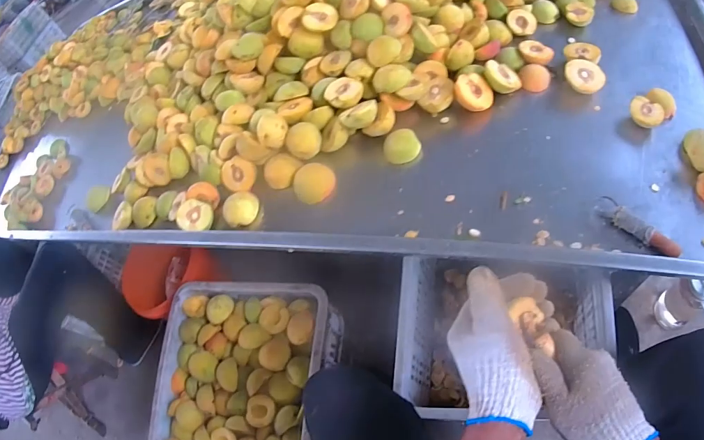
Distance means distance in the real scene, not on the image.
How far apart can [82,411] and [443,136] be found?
1.283 metres

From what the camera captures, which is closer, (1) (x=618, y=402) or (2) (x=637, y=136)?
(1) (x=618, y=402)

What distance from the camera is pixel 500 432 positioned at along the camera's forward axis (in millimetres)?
301

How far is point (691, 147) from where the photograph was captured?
1.737 ft

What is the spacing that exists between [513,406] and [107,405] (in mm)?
1288

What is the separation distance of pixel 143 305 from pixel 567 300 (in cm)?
105.0

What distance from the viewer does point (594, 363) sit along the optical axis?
1.018 feet

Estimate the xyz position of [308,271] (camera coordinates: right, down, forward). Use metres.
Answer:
(-0.110, 0.127, 1.070)

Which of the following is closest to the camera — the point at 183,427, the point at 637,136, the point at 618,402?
the point at 618,402

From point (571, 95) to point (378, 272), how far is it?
60.4cm

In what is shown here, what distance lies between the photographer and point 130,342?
3.678 ft

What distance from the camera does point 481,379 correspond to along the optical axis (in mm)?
322

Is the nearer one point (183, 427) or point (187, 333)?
point (183, 427)

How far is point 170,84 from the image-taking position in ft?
3.265

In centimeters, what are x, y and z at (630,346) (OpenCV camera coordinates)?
(60.7, 25.8, 76.5)

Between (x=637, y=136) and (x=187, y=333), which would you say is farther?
(x=187, y=333)

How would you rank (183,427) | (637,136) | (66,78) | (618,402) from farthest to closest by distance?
(66,78) → (183,427) → (637,136) → (618,402)

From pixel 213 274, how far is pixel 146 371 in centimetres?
42.7

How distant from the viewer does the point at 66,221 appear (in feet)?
3.046

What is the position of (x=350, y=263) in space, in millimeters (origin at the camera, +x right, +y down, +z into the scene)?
(-3, 107, 1056)

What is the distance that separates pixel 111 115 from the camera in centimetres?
113.0

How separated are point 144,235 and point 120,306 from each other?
0.545 metres

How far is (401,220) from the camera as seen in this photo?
63.8 cm
